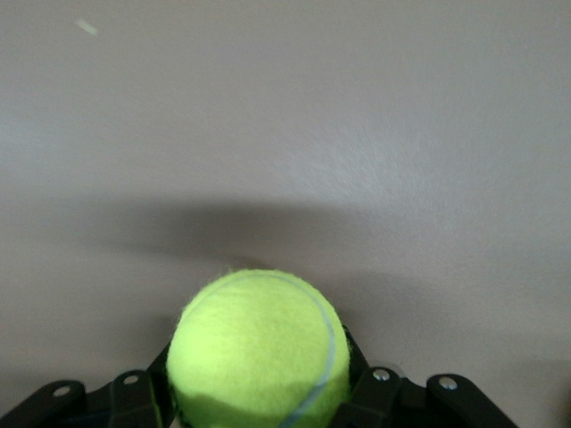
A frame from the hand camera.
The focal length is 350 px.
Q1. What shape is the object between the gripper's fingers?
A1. Round, like a sphere

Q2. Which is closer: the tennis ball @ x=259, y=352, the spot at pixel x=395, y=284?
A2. tennis ball @ x=259, y=352

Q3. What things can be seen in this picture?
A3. Tennis ball, black gripper fingers, plain grey surface

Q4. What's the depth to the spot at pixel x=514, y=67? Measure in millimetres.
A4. 185

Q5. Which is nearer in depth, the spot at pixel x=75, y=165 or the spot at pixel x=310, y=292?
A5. spot at pixel x=310, y=292

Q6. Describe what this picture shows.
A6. A yellow-green tennis ball sits between the black fingers of a gripper, in front of a plain grey surface with soft shadows.

